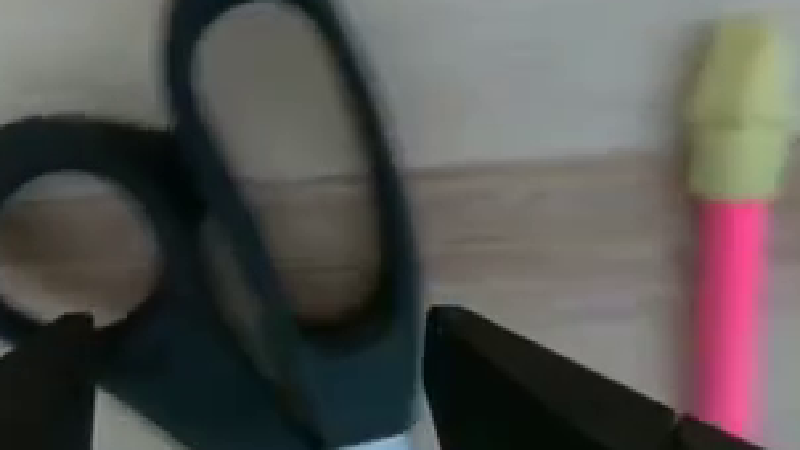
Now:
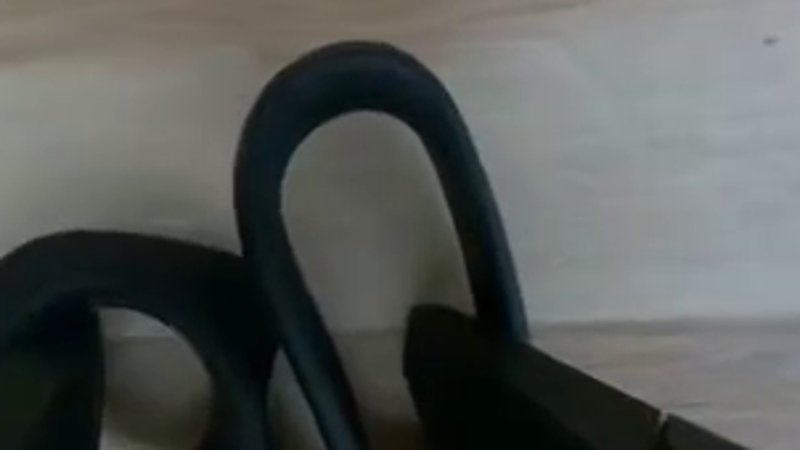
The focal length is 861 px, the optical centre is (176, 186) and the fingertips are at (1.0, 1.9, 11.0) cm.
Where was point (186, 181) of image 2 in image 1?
[65, 57]
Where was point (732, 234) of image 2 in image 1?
[507, 89]
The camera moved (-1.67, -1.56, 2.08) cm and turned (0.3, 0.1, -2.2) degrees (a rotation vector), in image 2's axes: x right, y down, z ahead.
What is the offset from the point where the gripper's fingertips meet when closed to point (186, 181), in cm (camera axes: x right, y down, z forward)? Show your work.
In image 1: (65, 57)
Lens distortion: small
With the camera's turn undone = (65, 57) rotated by (-0.3, -0.1, 2.2) degrees = (69, 57)
Parallax in y = 57 - 181 = -124 px
Pixels from centre = 57 - 186 = -129 px
Depth = (focal length · move down - pixels from centre · move ahead) / parallax = (861 · (-1.56) - (-129) · 2.08) / (-124) = (-1343.16 - (-268.32)) / (-124) = -1074.84 / (-124) = 8.7 cm
Right of the camera = (x - centre x) · depth / focal length = (186 - 176) · 8.7 / 861 = 0.1 cm
Down from the camera = (y - centre y) · depth / focal length = (181 - 186) · 8.7 / 861 = -0.1 cm
Offset = (right, down, depth) - fingertips = (0.1, -0.1, 8.7) - (1.0, 1.9, 11.0) = (-0.9, -2.0, -2.3) cm
Would the fingertips close on that exact spot? no
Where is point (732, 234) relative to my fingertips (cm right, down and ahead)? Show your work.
In image 1: (507, 89)
Lens distortion: small
With the camera's turn undone = (507, 89) rotated by (-0.3, -0.1, 2.2) degrees = (508, 106)
Parallax in x = 508 - 732 = -224 px
Pixels from centre = 508 - 176 = 332 px
Depth = (focal length · move right - pixels from centre · move ahead) / parallax = (861 · (-1.67) - 332 · 2.08) / (-224) = (-1437.87 - 690.56) / (-224) = -2128.43 / (-224) = 9.5 cm
Right of the camera = (x - centre x) · depth / focal length = (732 - 176) · 9.5 / 861 = 6.1 cm
Down from the camera = (y - centre y) · depth / focal length = (234 - 186) · 9.5 / 861 = 0.5 cm
Offset = (right, down, depth) - fingertips = (6.1, 0.5, 9.5) - (1.0, 1.9, 11.0) = (5.1, -1.4, -1.5) cm
Would the fingertips close on that exact spot? no
